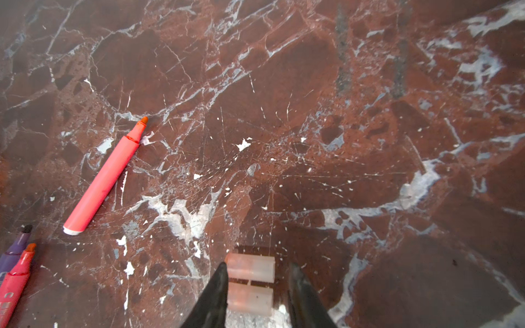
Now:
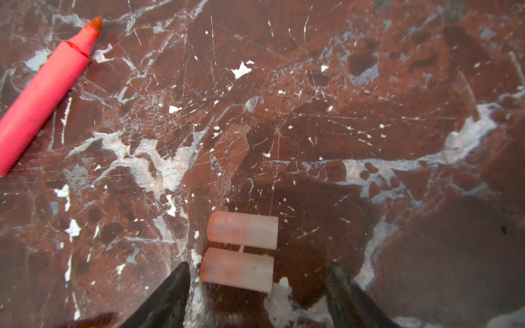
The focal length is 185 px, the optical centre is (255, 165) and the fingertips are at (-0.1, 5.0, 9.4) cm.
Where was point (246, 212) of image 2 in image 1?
[251, 253]
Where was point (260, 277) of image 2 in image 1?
[262, 304]
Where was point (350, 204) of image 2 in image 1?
[329, 244]
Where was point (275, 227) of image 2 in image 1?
[272, 265]
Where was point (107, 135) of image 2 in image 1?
[151, 198]
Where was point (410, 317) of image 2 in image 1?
out of view
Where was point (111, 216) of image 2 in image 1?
[155, 258]
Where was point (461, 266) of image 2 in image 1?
[421, 294]
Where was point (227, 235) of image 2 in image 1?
[238, 271]
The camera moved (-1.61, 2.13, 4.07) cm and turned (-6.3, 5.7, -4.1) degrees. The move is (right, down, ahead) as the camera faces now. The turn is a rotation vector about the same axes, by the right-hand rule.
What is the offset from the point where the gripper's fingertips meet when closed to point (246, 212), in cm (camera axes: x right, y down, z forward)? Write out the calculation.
Same point in image 1: (251, 253)
Lens distortion: small
Corrected for the turn = (251, 253) rotated by (6.3, -5.7, 4.1) degrees = (228, 229)
Shift in x = 228 - 246 = -18 px
Pixels from centre = 228 - 255 = -27 px
Depth = (focal length · move right - pixels from centre · move ahead) / shift = (185 · (-1.61) - (-27) · 4.07) / (-18) = (-297.85 - (-109.89)) / (-18) = -187.96 / (-18) = 10.4 cm
Right of the camera = (x - centre x) · depth / focal length = (246 - 255) · 10.4 / 185 = -0.5 cm
Down from the camera = (y - centre y) · depth / focal length = (212 - 165) · 10.4 / 185 = 2.6 cm
From the fingertips = (right, down, depth) - fingertips = (-0.5, 2.6, 10.4) - (-0.1, 5.0, 9.4) = (-0.4, -2.4, 1.0) cm
Would the fingertips close on that exact spot? no
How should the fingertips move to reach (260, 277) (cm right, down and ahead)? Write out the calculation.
Same point in image 1: (262, 304)
Lens distortion: small
Corrected for the turn = (262, 304) rotated by (6.3, -5.7, 4.1) degrees = (235, 274)
Shift in x = 235 - 260 = -25 px
Pixels from centre = 235 - 255 = -20 px
Depth = (focal length · move right - pixels from centre · move ahead) / shift = (185 · (-1.61) - (-20) · 4.07) / (-25) = (-297.85 - (-81.4)) / (-25) = -216.45 / (-25) = 8.7 cm
Right of the camera ≈ 0.2 cm
Down from the camera ≈ 4.9 cm
From the fingertips = (right, down, depth) - fingertips = (0.2, 4.9, 8.7) - (-0.1, 5.0, 9.4) = (0.3, -0.1, -0.7) cm
Would the fingertips close on that exact spot? yes
